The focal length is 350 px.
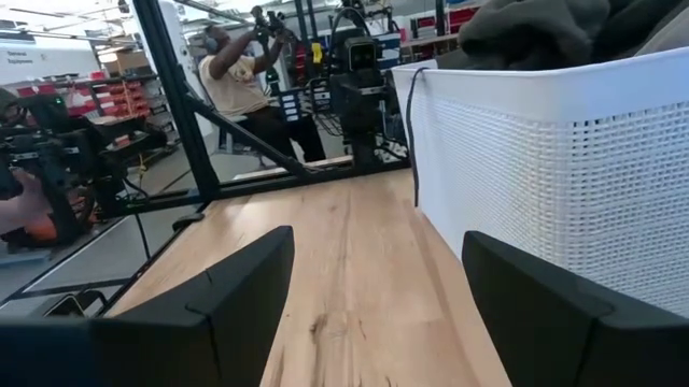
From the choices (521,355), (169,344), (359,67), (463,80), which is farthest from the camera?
(359,67)

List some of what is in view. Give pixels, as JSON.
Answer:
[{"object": "person", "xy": [242, 80]}]

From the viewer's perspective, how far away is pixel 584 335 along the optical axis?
0.06 metres

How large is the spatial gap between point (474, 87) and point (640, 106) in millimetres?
101

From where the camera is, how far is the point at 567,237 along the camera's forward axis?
20.4cm

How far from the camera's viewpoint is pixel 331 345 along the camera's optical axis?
33.0 cm

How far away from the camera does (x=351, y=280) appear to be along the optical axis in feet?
1.38

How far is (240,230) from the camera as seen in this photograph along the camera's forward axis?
0.62m

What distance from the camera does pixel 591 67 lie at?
0.16 metres

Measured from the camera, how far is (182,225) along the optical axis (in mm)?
701

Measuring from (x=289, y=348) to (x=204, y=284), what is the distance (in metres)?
0.30

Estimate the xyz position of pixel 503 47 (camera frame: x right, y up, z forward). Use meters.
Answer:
(0.142, 0.131, 0.311)

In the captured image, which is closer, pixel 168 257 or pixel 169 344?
pixel 169 344

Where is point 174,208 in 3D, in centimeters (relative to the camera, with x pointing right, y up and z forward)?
(-40.1, -3.3, 81.9)

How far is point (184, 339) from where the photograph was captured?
0.05m

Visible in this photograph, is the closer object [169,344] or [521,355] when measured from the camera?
[169,344]

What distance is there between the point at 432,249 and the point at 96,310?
17.58 inches

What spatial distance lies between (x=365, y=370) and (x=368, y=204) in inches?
13.79
